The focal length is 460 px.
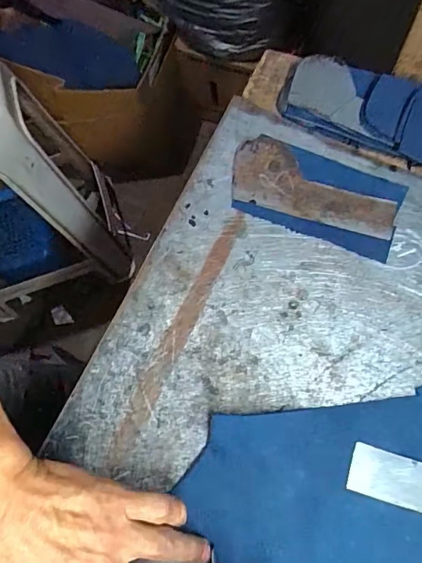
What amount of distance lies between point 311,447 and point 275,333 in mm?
88

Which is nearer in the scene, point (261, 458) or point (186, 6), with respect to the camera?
point (261, 458)

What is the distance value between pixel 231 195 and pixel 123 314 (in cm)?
13.7

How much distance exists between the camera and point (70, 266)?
1.193 m

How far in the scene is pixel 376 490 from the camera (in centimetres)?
32.8

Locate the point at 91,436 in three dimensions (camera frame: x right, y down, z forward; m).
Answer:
(-0.089, 0.115, 0.347)

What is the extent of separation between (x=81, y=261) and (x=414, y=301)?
945 mm

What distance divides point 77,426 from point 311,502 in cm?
17.8

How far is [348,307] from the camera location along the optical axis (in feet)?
1.228

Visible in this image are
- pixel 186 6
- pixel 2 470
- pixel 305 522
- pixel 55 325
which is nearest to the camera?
pixel 2 470

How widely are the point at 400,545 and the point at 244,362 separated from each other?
162mm

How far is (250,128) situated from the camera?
0.423 meters

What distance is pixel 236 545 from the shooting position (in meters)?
0.320

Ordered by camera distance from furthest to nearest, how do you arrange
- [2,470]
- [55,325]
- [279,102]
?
[55,325] > [279,102] > [2,470]

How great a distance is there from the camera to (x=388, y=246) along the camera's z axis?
1.261ft

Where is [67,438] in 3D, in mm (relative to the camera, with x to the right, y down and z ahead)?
(-106, 116, 345)

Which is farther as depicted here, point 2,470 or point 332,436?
point 332,436

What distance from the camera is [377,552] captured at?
1.038 ft

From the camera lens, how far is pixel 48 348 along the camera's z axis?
1.288m

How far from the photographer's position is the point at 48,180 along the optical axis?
946mm

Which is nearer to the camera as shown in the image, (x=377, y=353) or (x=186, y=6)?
(x=377, y=353)

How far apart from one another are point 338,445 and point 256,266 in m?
0.151

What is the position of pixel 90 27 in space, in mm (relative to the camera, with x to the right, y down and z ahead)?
(-344, -726, 1323)
